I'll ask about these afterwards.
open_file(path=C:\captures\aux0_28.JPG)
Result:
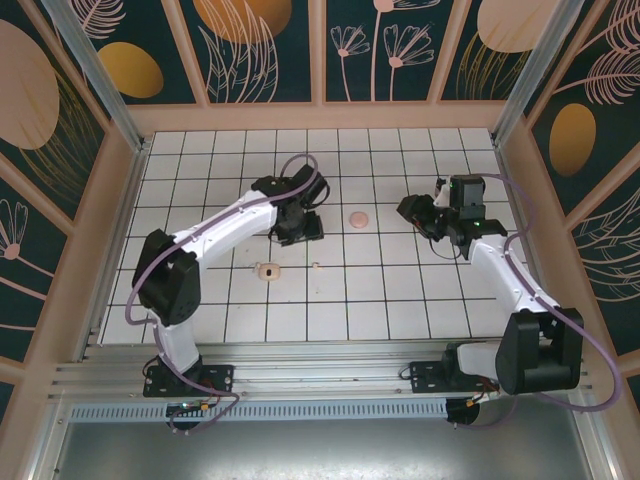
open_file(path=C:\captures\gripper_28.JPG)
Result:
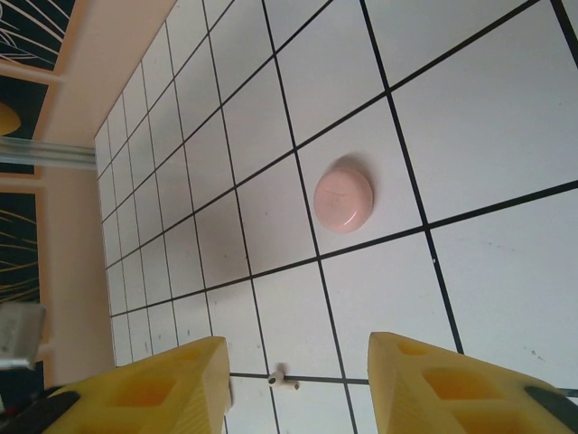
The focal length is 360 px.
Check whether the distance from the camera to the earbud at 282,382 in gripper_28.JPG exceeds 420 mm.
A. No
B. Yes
A
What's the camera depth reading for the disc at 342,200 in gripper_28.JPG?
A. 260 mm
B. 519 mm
A
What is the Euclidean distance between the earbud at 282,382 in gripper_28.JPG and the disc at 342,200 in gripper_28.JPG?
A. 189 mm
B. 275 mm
A
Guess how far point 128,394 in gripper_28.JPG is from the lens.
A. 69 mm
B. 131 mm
A
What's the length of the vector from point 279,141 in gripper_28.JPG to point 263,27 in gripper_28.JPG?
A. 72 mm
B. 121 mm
B
